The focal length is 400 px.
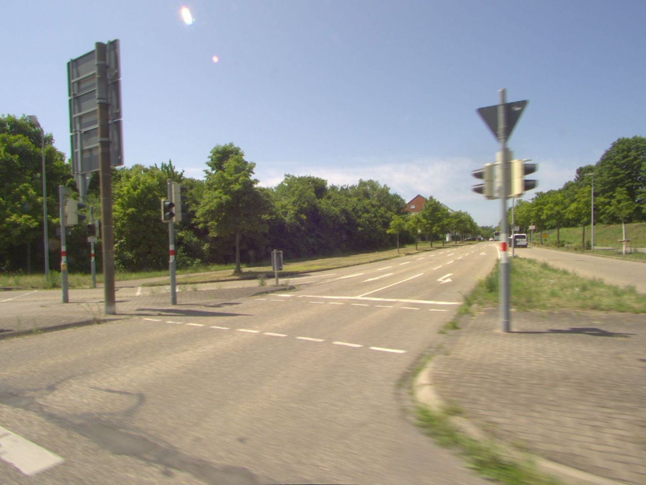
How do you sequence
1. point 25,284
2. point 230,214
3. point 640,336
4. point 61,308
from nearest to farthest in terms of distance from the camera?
point 640,336
point 61,308
point 25,284
point 230,214

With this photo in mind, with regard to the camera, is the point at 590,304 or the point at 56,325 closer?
the point at 56,325

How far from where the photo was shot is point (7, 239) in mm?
24208

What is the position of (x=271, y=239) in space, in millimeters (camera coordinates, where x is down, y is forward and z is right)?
(-276, 42185, -5563)

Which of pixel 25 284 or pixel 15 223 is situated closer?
pixel 25 284

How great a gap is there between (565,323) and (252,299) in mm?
8365

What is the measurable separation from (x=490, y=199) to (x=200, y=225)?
3085 cm

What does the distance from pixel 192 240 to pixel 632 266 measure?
31.8m

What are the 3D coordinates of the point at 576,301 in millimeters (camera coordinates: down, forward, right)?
(1405, 9993, 6263)

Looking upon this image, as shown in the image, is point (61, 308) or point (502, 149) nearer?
point (502, 149)

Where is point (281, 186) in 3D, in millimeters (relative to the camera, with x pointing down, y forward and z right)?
(-6989, 52035, -5514)

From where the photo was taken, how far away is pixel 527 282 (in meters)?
14.8

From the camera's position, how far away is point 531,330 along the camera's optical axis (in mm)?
7367

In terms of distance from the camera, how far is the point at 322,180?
62299 mm

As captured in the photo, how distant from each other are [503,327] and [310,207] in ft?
139

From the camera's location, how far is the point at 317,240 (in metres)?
49.6

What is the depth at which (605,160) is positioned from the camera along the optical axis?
64854 mm

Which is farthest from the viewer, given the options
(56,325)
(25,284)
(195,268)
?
(195,268)

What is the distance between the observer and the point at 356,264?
3283 centimetres

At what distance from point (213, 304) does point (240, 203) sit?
13.8 metres

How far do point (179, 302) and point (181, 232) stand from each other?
970 inches

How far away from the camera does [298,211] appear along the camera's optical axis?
157ft

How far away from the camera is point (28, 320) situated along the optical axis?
8.06m
